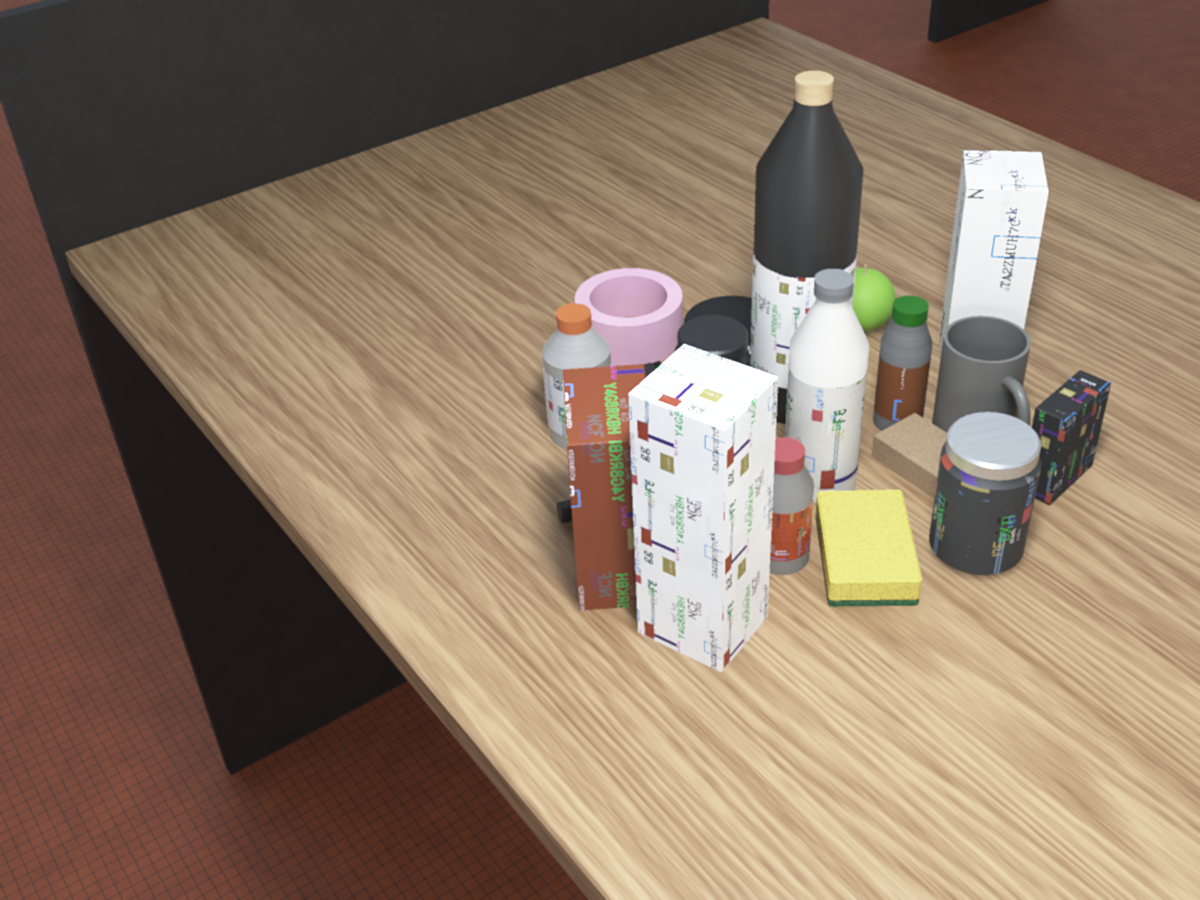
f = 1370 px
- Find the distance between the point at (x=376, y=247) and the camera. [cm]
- It's 152.5 centimetres away.
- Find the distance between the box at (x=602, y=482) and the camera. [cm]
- It's 98.8 centimetres away.
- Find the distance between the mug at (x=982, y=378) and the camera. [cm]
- It's 113.0 centimetres away.
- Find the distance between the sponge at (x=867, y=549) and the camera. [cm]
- It's 106.6 centimetres away.
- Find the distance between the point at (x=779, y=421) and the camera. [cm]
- It's 124.2 centimetres away.
